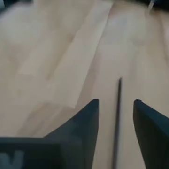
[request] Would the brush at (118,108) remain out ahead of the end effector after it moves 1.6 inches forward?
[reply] yes
